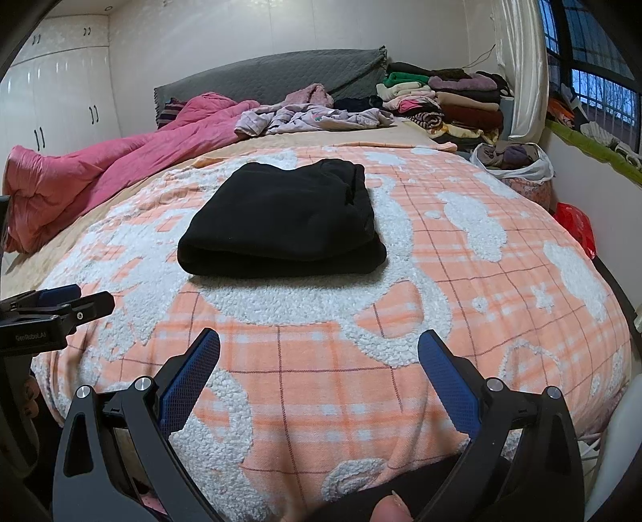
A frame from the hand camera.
<question>The surface at (x=299, y=162) vs the surface at (x=502, y=323): is the first one nearer the camera? Reply YES or NO.</question>
<answer>NO</answer>
<question>Give the depth of the surface at (x=376, y=369) relative to the camera. Report lengths in centimeters.</question>
<answer>The camera is 16.1 centimetres from the surface at (x=376, y=369).</answer>
<question>From this vantage point, how far off is the surface at (x=249, y=369) in centimeters?</question>
<answer>That's 16.6 centimetres.</answer>
<question>What's the 3D distance the surface at (x=365, y=432) to the surface at (x=147, y=97) in centimeters?</question>
<answer>Straight line: 306.0 centimetres.</answer>
<question>Say the depth of the surface at (x=147, y=97). Report lengths in centimeters.</question>
<answer>It's 167.3 centimetres away.</answer>
<question>Need the farther of the surface at (x=266, y=300) and the surface at (x=365, y=432) from the camera.</question>
<answer>The surface at (x=266, y=300), it's more distant.</answer>
